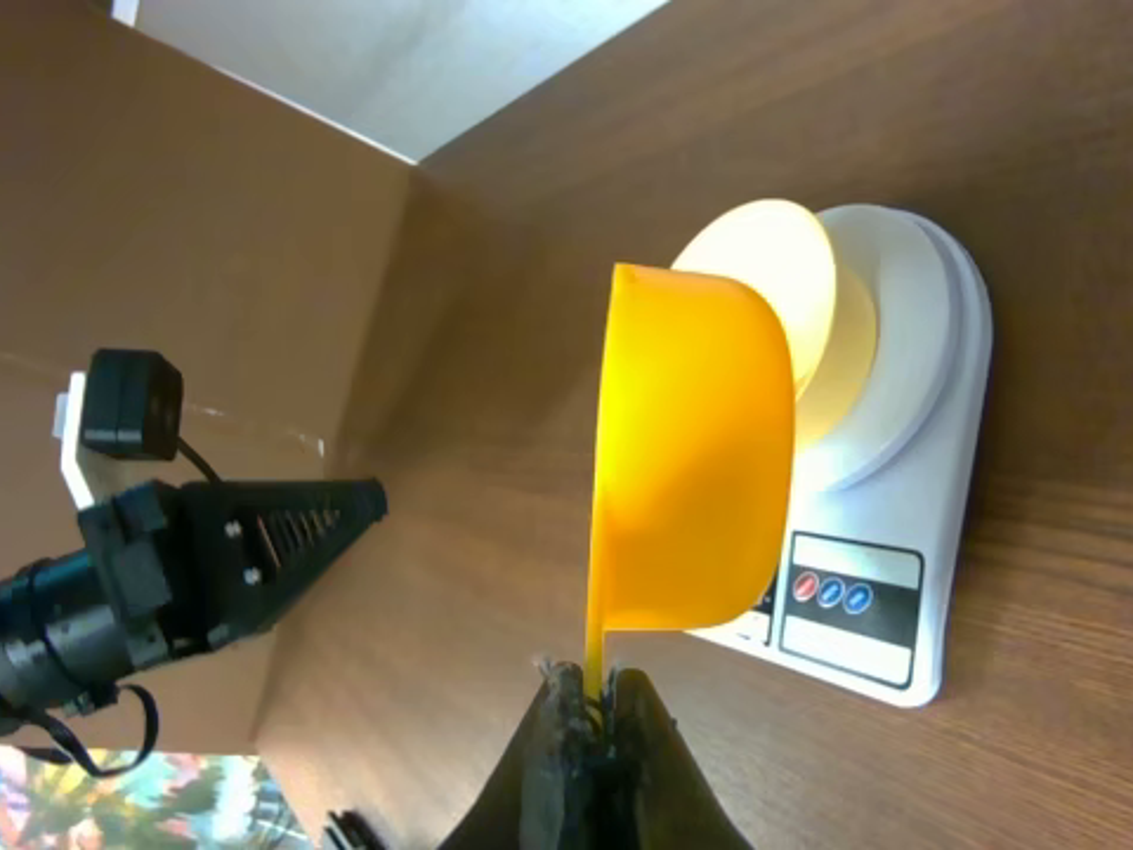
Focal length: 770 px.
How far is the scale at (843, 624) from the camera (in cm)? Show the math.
Actual span ≈ 20.2 cm
Opposite edges: (811, 674), (944, 233)
Span in the image = √((944 - 811)² + (674 - 233)²) = 461 px
Depth = focal length × actual span / span in the image = 770 × 20.2 / 461 = 33.7 cm
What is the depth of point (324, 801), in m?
0.74
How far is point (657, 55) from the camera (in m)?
0.63
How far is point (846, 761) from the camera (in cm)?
33.0
